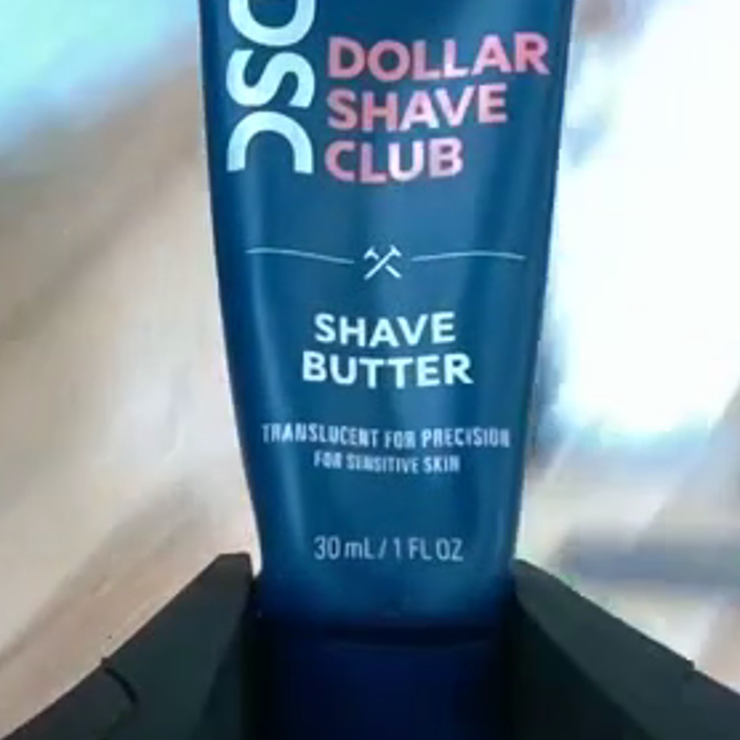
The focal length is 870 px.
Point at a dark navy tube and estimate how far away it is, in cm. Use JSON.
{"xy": [384, 59], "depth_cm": 8.3}
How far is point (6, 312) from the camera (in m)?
0.223
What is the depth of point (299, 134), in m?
0.086
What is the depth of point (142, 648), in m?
0.080
